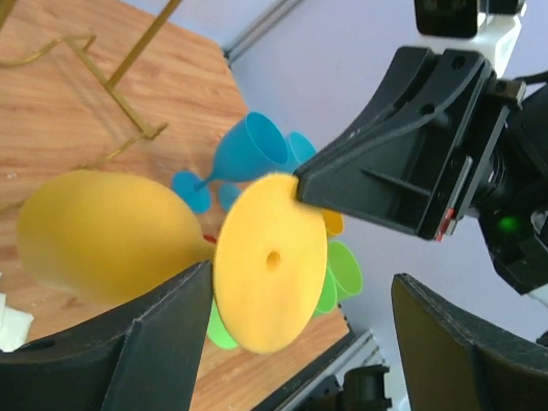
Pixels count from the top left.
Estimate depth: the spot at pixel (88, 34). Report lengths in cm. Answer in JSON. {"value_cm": 64.1}
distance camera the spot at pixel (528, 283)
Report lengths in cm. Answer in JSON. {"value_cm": 29.8}
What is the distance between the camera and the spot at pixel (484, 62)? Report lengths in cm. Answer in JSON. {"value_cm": 20.5}
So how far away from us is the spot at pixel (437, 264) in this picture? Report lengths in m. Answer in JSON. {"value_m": 0.782}
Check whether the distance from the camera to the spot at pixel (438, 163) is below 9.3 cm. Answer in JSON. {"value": false}
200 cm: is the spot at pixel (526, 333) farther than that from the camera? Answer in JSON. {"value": false}
